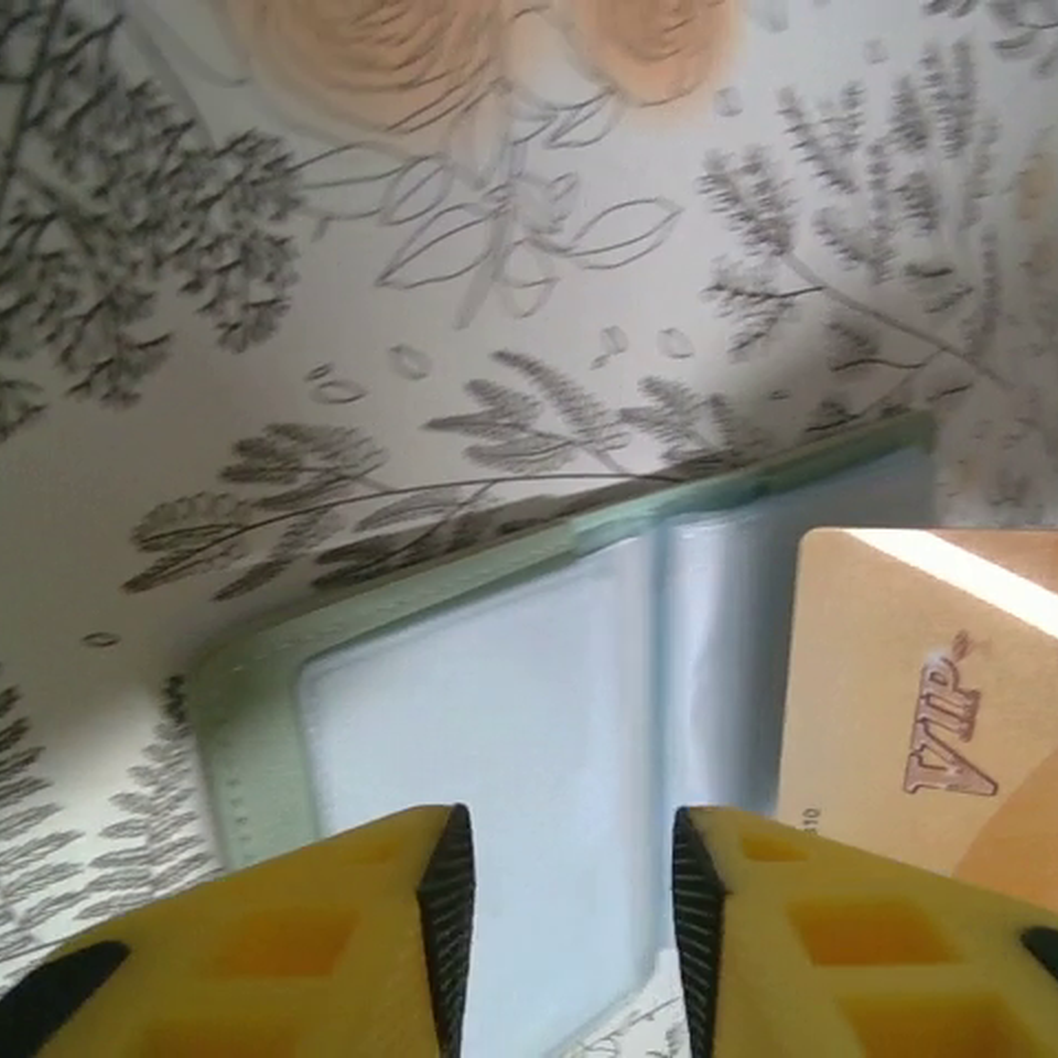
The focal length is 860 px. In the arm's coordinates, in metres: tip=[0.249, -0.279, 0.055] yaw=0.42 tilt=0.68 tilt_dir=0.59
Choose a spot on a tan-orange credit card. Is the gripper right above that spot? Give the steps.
Tan-orange credit card: pixel (946, 706)
Going straight down, the gripper lands at: (403, 705)
Offset right in the image ≈ 0.078 m
Offset up in the image ≈ -0.012 m
Image right, in the arm's axes = (cos(yaw), sin(yaw)) = (cos(0.42), sin(0.42)) = (0.913, 0.408)
Image up, in the arm's axes = (-sin(yaw), cos(yaw)) = (-0.408, 0.913)
Move = offset right * image right + offset up * image up = 0.078 * (0.913, 0.408) + (-0.012) * (-0.408, 0.913) = (0.076, 0.021) m
Goal = tip + move = (0.249, -0.279) + (0.076, 0.021) = (0.325, -0.258) m
Length of the move = sqrt(0.076^2 + 0.021^2) = 0.079 m
Lined up (within 0.02 m)? 0.079 >= 0.02, so no
